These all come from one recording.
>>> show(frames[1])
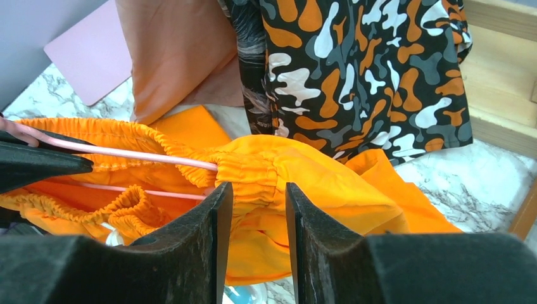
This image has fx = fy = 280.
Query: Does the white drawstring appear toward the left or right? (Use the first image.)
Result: left
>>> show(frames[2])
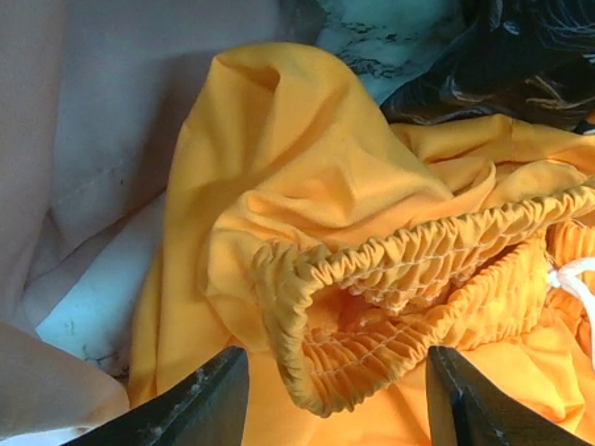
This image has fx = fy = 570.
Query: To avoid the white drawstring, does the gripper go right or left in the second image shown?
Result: left
